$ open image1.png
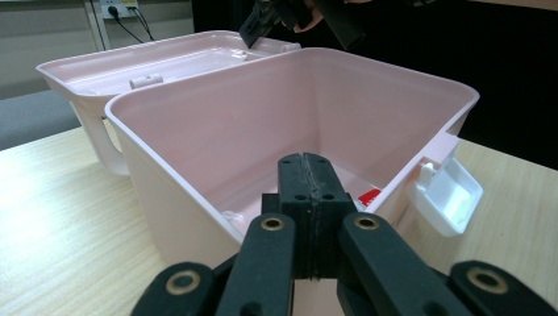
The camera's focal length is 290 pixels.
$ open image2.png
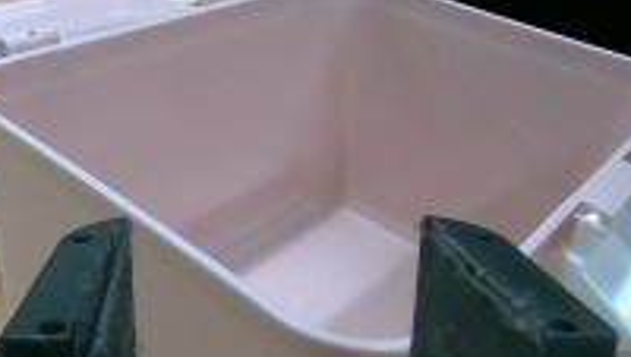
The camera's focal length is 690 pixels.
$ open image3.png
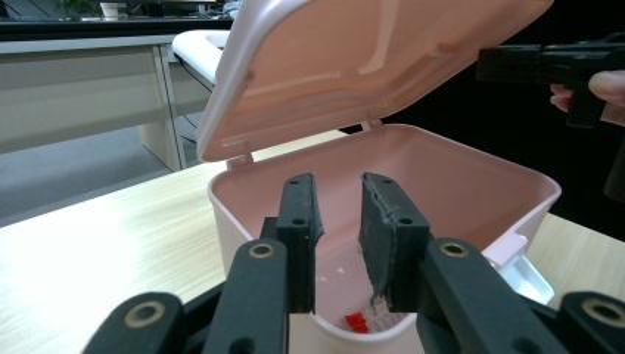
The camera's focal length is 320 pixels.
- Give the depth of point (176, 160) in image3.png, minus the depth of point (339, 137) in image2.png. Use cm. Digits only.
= 124.5
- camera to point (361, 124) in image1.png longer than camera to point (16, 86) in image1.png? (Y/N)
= N.
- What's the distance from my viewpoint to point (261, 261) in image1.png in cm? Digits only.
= 5.8
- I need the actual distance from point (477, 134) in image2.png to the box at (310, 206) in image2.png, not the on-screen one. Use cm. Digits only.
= 10.5
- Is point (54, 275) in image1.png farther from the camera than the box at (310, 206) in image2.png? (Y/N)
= N.
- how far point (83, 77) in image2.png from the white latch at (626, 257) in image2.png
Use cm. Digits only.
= 17.8
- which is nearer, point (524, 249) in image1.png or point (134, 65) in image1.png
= point (524, 249) in image1.png
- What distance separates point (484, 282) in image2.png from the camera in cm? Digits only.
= 8.6
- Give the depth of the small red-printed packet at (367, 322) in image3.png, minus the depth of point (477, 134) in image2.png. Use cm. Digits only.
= -6.6
